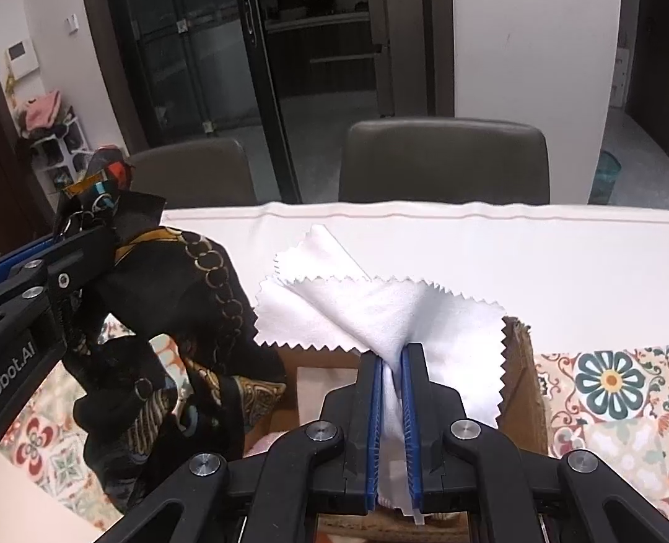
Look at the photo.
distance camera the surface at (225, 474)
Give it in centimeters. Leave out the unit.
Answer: 6.9
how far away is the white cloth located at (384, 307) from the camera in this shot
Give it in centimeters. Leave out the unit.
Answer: 12.0
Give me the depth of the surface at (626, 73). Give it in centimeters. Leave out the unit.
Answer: 231.5
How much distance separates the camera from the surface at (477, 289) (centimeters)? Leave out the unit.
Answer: 47.3
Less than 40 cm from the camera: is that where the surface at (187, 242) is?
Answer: yep
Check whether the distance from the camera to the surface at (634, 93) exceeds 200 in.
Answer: nope
